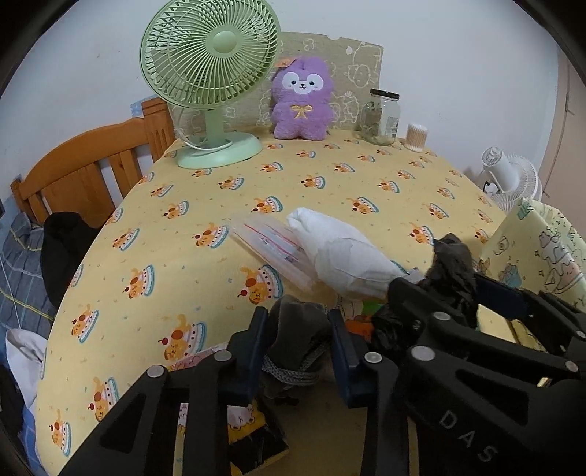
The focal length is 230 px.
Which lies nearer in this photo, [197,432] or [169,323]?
[197,432]

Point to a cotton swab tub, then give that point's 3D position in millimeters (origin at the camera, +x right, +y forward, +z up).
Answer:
[415, 137], at (307, 461, 303)

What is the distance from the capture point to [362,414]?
110mm

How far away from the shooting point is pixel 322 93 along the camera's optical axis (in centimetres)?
40.1

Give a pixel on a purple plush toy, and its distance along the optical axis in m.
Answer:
(302,98), 0.397 m

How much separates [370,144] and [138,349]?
56.6 centimetres

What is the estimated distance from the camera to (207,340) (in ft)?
0.472

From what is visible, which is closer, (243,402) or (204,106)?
(243,402)

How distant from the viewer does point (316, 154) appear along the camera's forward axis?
1.288 feet

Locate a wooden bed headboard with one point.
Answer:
(84, 175)

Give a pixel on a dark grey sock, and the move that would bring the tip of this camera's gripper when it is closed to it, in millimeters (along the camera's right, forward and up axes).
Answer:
(296, 329), offset (1, -30, 1)

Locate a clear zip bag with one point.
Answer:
[264,241]

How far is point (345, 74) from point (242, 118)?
299 millimetres

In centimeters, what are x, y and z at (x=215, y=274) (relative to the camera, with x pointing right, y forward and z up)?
(-7.0, 18.7, -1.6)

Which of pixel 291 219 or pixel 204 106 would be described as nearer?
pixel 291 219

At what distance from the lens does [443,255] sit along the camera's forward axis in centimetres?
9.8

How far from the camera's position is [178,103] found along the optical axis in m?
0.231

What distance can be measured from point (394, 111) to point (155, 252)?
55.1cm

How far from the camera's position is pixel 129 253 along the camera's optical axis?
19.9cm

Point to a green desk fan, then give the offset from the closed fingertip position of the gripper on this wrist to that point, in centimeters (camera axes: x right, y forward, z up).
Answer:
(208, 73), offset (-11.7, 8.1, 28.1)

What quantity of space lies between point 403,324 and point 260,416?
0.084m

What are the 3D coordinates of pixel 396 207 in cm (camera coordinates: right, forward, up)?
(13.2, 27.1, 6.3)

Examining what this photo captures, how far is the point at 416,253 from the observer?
212mm
